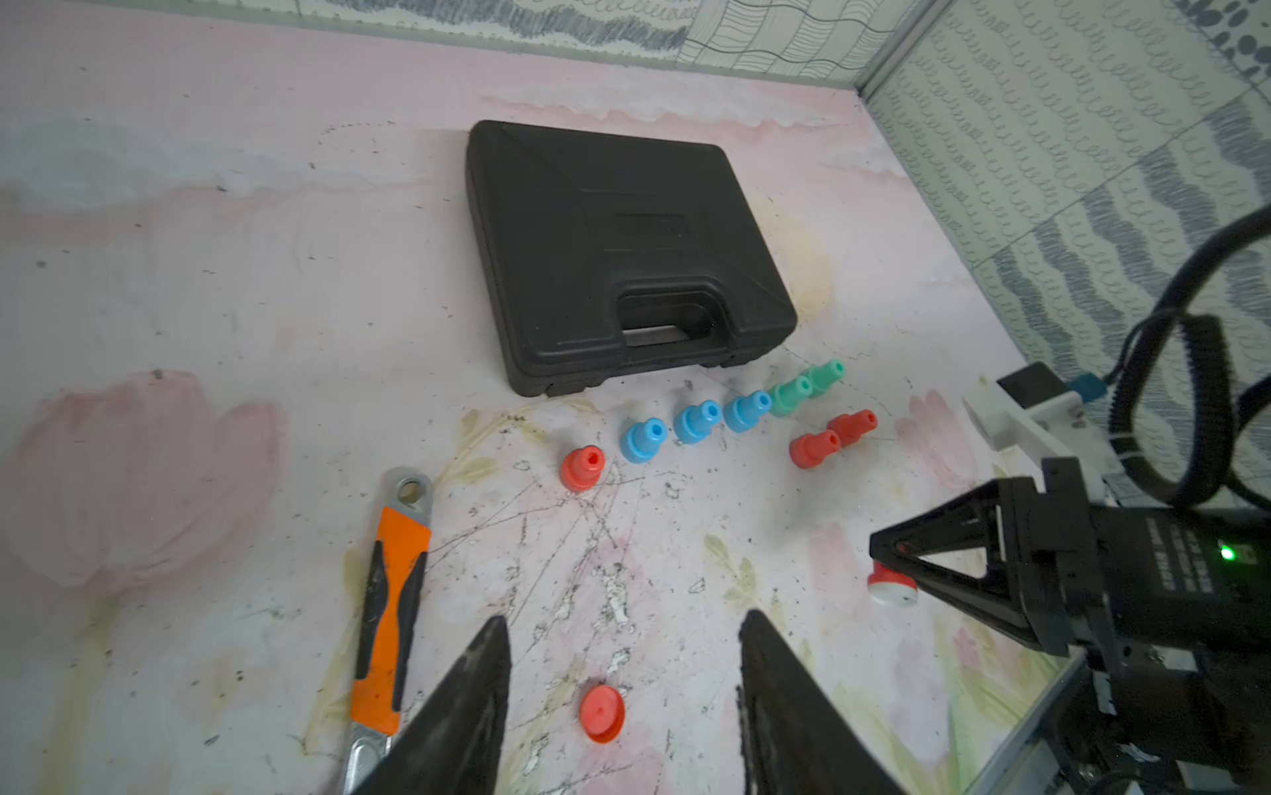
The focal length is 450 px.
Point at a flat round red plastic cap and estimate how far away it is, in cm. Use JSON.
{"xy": [602, 711], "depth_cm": 26.1}
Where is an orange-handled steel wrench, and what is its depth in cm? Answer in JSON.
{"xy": [389, 599], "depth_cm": 23.5}
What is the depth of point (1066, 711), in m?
0.376
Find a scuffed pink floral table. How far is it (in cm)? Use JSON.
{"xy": [208, 277], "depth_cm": 27.4}
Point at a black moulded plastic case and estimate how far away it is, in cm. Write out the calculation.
Position in the image: (617, 242)
Edge pixels: (611, 134), (651, 371)
Span in pixels = √((651 - 611)² + (371 - 134)²) = 240 px
Actual span ≈ 18.5 cm
Depth = focal length × actual span / span in pixels = 450 × 18.5 / 240 = 34.7 cm
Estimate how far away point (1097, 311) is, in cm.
59.0
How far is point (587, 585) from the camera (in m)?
0.287
